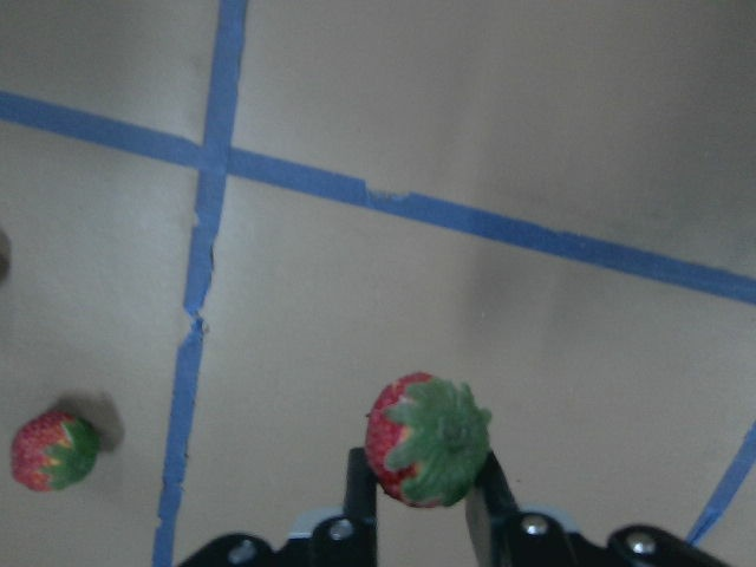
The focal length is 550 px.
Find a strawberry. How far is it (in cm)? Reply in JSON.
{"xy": [427, 440], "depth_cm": 13.9}
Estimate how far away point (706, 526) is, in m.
0.25
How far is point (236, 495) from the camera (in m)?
0.25
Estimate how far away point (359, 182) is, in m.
0.20
